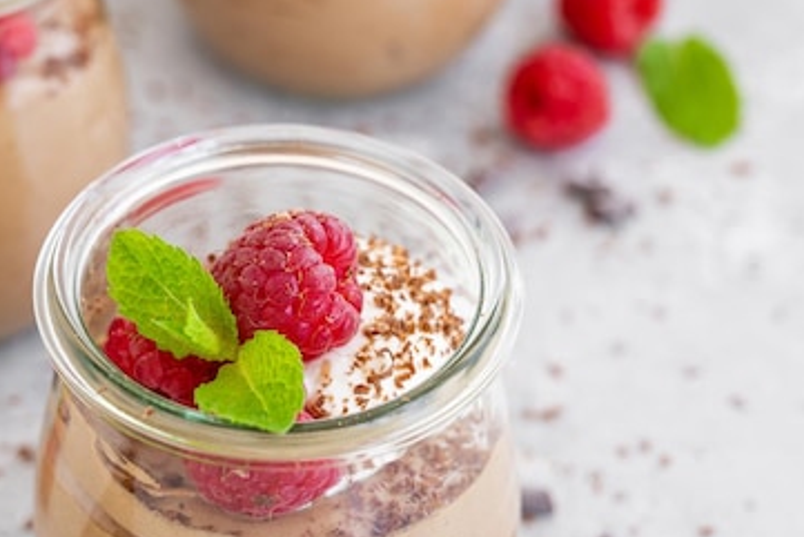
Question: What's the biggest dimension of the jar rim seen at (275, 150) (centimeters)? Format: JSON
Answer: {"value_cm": 6.8}

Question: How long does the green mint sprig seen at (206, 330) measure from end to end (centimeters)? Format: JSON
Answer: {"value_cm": 3.4}

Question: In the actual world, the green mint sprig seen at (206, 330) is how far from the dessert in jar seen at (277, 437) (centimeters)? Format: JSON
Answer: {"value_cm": 1.7}

